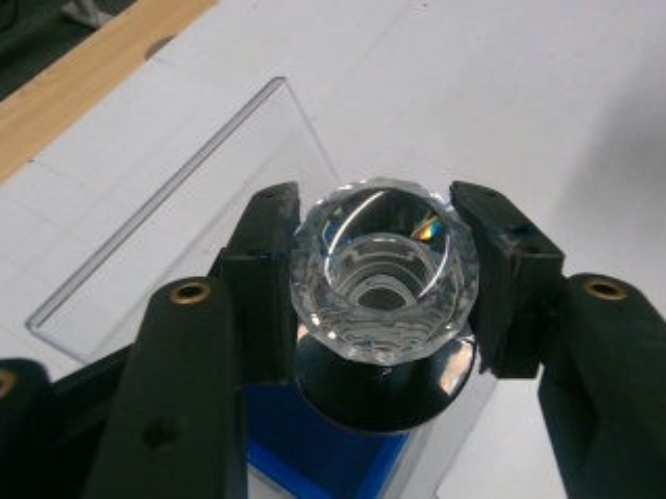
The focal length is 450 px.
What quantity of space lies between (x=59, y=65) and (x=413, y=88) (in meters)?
0.300

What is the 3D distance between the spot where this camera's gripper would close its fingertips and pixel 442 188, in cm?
17.8

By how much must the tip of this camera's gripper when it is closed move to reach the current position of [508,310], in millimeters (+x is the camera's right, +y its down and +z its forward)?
(23, 16, -27)

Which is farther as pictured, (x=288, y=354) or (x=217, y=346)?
(x=288, y=354)

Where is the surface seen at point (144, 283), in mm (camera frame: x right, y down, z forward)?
(-104, 19, 254)

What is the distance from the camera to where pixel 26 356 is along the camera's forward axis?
9.37 inches

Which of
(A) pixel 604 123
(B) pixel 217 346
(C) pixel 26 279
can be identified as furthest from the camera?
(A) pixel 604 123

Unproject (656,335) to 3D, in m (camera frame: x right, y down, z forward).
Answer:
(0.047, 0.013, 0.063)

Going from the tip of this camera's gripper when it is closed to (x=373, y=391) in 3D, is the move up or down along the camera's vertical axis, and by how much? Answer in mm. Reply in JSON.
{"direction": "down", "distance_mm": 38}

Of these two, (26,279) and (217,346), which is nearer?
(217,346)

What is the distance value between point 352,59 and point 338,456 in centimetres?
27.6

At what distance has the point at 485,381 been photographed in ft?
0.698

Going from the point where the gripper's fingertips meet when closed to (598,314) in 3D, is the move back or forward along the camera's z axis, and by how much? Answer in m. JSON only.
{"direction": "back", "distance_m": 0.040}

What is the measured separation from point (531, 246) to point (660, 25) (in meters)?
0.374

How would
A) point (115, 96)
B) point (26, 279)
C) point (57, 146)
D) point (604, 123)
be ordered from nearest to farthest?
point (26, 279), point (604, 123), point (57, 146), point (115, 96)

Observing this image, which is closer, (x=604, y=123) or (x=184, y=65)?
(x=604, y=123)

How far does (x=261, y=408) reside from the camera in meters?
0.202

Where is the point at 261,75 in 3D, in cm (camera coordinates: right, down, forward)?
(-5.3, -12.9, 33.7)

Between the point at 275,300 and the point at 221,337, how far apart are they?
0.056ft

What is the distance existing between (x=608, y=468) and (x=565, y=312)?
0.99 inches

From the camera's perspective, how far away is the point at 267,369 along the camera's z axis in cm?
8.7

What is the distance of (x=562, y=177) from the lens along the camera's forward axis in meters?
0.270

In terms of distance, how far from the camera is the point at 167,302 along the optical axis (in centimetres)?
7.5

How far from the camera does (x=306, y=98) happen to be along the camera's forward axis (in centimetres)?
32.1

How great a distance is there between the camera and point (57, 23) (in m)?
1.564

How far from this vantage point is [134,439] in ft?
0.168
